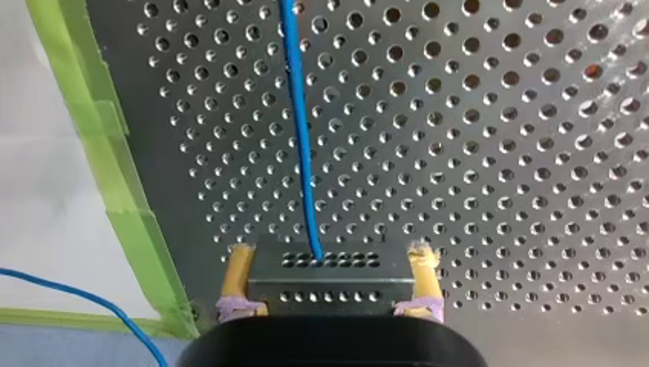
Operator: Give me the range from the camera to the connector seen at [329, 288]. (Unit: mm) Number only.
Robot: 115
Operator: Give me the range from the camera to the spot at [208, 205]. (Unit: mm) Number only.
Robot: 345
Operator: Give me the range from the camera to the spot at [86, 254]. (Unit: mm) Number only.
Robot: 410
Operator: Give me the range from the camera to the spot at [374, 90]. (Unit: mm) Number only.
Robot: 270
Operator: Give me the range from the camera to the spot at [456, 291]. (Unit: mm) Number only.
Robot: 338
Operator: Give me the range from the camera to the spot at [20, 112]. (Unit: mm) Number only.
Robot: 340
